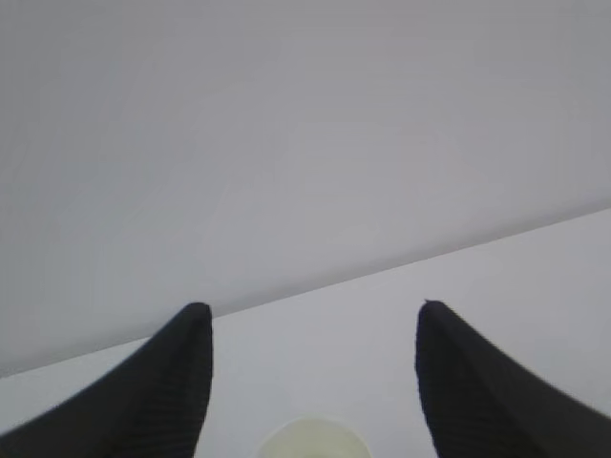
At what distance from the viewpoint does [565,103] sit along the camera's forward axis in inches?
18.80

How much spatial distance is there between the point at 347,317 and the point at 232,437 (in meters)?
0.16

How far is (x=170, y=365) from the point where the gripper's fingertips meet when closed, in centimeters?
4.2

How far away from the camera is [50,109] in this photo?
1.189 ft

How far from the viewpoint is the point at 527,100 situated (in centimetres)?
46.4

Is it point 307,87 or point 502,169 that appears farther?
point 502,169

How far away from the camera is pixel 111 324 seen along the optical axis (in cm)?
50.0

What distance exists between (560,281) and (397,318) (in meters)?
0.17

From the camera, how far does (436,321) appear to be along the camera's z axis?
104 mm

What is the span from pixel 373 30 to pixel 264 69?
0.307ft

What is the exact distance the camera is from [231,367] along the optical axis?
17.43 inches

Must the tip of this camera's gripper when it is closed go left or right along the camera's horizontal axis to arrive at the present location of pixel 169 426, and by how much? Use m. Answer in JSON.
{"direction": "left", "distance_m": 0.028}

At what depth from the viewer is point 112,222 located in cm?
42.8

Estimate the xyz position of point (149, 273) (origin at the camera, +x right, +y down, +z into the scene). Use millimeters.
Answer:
(-157, 60, 474)

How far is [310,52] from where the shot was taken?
379mm

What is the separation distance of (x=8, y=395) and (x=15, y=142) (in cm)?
24.9

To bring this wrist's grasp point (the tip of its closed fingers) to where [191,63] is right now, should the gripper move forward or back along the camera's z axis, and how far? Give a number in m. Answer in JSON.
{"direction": "forward", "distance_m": 0.246}

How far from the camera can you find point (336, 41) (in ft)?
1.24

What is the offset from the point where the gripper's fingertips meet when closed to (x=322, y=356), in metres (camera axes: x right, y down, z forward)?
(0.013, 0.101, 0.317)

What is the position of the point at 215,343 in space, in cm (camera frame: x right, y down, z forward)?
(-9.2, 13.2, 47.8)

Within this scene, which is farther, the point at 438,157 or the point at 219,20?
the point at 438,157

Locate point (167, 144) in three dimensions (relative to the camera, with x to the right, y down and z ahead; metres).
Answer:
(-0.116, -0.058, 0.396)

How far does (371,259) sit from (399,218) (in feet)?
0.20

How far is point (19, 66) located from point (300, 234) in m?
0.28

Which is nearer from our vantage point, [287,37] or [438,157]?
[287,37]
